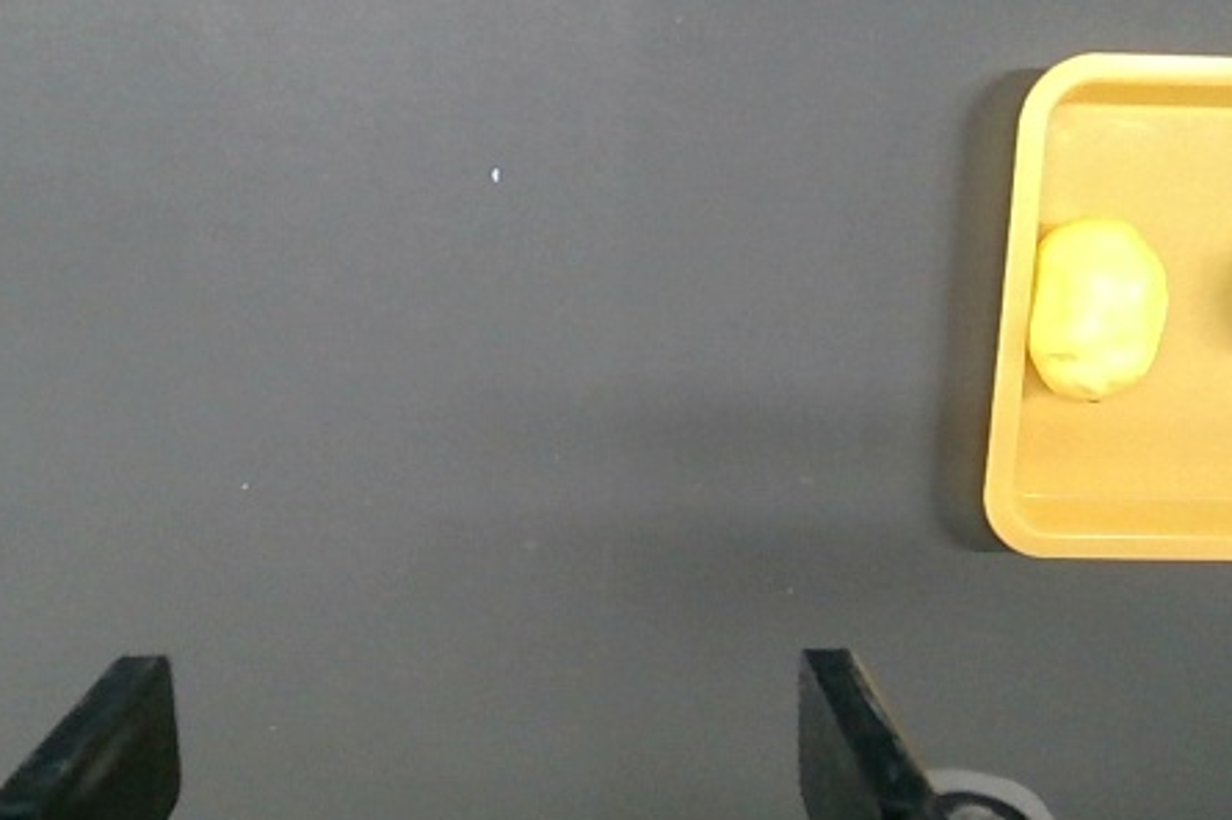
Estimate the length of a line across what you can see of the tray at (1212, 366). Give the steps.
True size ≈ 26.0 cm
Opposite edges: (1209, 559), (1217, 59)
Size in the image = √((1217 - 1209)² + (559 - 59)²) = 500 px
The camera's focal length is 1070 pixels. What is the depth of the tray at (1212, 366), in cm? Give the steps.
Depth = focal length · true size / size in the image = 1070 · 26.0 / 500 = 55.6 cm
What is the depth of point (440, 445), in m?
0.582
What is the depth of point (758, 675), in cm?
60.5
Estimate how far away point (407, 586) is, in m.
0.595
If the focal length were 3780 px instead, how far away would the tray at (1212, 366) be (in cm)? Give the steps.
Depth = focal length · true size / size in the image = 3780 · 26.0 / 500 = 196.6 cm
